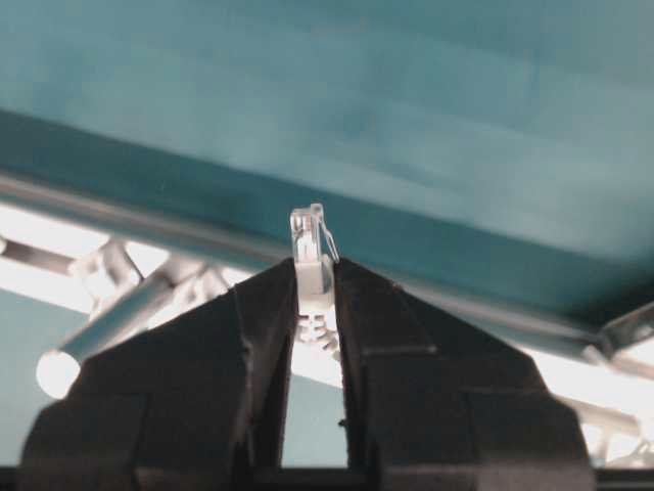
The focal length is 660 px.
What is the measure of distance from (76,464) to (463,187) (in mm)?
151

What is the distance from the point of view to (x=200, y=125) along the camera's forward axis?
21.4 centimetres

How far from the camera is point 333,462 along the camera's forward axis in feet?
0.786

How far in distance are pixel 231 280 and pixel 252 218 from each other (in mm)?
30

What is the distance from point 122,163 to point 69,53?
0.127ft

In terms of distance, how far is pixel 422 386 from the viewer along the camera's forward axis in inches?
3.22

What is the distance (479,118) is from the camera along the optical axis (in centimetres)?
19.0

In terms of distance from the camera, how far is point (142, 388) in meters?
0.080

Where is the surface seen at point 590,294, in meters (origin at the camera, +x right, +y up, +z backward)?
(0.079, -0.012, -0.197)

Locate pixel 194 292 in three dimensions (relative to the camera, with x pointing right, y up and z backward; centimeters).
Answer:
(-3.9, -1.1, -20.2)

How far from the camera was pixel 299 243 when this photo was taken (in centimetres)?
15.8

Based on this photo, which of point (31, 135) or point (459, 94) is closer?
point (459, 94)

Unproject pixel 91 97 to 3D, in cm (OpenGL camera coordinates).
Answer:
(-7.7, 5.3, -22.2)

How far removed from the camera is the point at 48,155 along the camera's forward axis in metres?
0.235

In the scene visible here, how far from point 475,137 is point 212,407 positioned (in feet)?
0.455

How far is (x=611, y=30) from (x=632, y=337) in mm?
82

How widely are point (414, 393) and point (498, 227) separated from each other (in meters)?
0.127

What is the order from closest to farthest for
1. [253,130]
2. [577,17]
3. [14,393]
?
[577,17] → [253,130] → [14,393]

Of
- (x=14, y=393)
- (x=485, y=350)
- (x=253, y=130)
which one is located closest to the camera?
(x=485, y=350)

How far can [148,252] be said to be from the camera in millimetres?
204

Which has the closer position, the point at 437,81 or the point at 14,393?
the point at 437,81

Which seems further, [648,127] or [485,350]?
[648,127]

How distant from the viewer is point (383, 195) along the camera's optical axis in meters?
0.205
